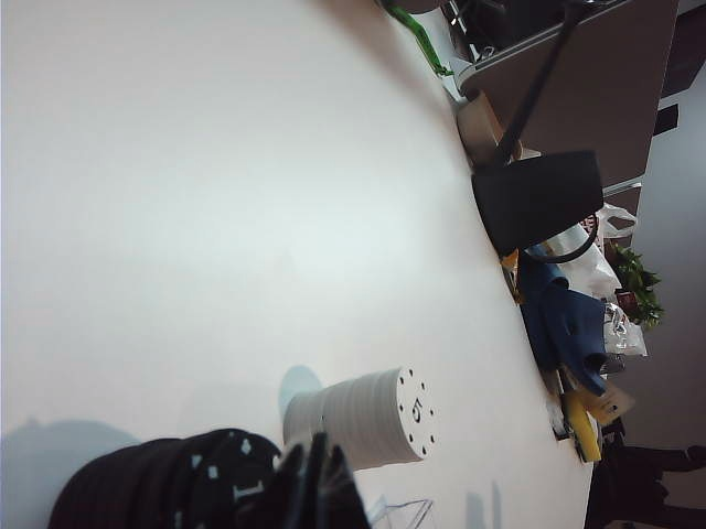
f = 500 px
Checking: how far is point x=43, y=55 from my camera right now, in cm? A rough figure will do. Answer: 17 centimetres
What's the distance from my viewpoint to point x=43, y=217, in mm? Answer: 150 millimetres
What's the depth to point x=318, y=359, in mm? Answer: 255 millimetres
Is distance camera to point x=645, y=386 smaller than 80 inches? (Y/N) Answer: N
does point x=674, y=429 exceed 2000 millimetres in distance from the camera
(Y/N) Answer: Y
